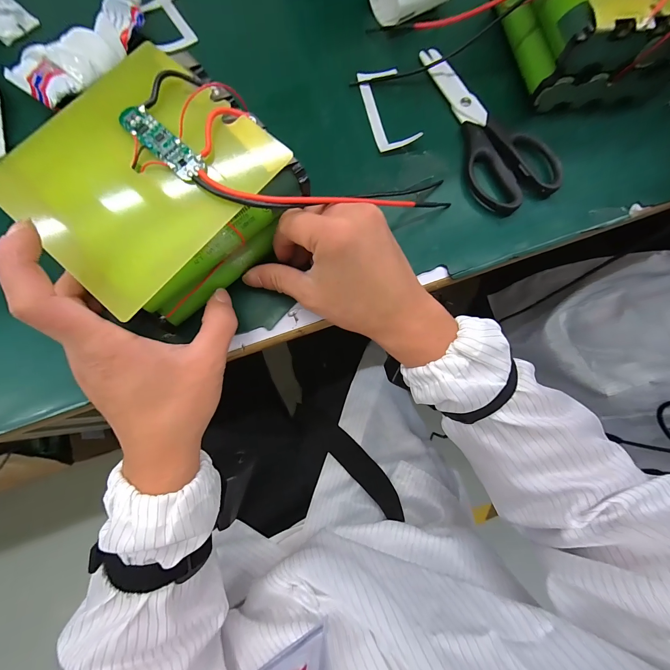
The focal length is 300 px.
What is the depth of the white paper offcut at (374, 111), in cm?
28.7
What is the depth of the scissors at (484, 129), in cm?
28.8
